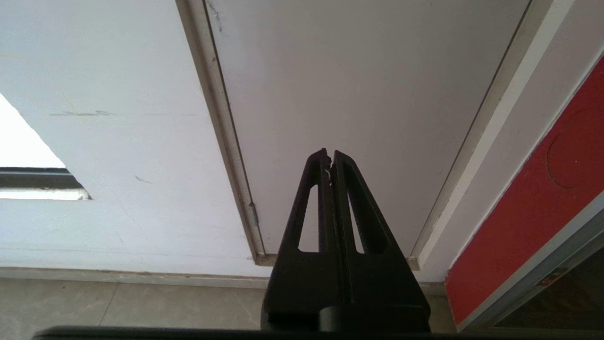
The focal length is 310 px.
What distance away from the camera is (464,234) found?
0.864 m

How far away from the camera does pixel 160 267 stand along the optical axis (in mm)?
1131

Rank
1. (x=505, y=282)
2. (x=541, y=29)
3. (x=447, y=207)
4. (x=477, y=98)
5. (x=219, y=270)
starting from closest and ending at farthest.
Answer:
(x=541, y=29) → (x=477, y=98) → (x=505, y=282) → (x=447, y=207) → (x=219, y=270)

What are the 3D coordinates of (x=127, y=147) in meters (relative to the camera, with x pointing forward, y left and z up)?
(0.694, 0.397, 0.057)

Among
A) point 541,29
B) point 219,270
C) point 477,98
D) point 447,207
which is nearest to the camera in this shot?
point 541,29

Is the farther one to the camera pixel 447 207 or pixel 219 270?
pixel 219 270

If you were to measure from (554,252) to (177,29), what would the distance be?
0.781 m

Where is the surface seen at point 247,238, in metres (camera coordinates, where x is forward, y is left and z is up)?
(0.950, 0.172, -0.204)

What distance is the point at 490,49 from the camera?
521mm

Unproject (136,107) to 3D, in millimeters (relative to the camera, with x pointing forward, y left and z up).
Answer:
(612, 332, 129)

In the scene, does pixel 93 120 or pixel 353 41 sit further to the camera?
pixel 93 120

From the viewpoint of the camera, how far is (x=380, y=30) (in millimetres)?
508

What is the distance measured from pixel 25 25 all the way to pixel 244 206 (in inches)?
22.79

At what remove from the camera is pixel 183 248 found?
3.328 ft

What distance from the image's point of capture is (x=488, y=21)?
49.0cm

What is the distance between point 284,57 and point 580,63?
48.9 cm

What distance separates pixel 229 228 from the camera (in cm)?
91.3

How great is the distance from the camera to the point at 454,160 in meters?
0.710

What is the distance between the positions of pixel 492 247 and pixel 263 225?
625 millimetres

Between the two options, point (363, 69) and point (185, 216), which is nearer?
point (363, 69)

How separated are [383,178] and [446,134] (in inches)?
7.11

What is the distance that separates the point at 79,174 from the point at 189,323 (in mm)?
653

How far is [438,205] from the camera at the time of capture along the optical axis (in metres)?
0.829
